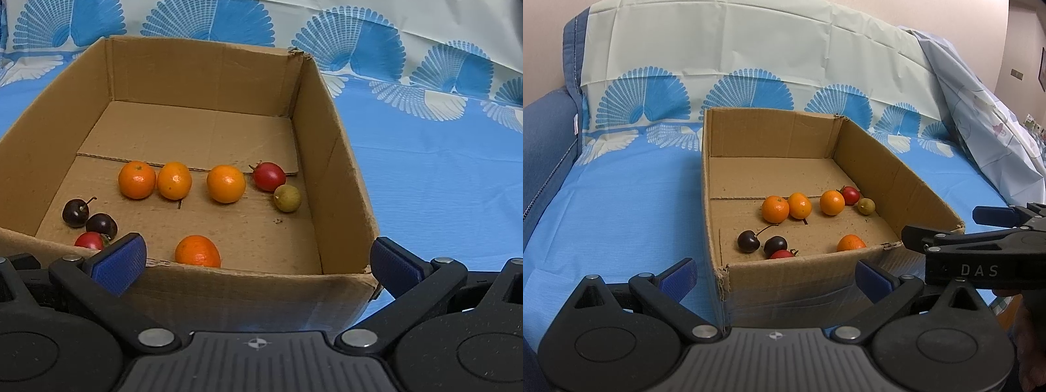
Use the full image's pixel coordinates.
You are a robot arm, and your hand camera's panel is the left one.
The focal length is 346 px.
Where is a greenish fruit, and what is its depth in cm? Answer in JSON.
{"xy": [287, 198], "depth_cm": 33.7}
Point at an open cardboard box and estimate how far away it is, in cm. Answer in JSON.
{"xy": [308, 142], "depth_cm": 38.7}
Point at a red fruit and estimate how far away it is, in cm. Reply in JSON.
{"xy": [269, 176], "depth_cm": 35.8}
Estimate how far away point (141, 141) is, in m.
0.411
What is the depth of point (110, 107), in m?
0.459
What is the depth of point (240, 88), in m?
0.468
